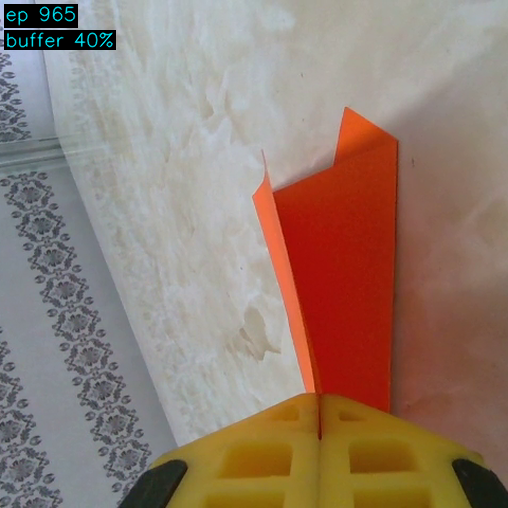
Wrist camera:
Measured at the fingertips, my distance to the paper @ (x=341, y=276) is 4.2 centimetres.
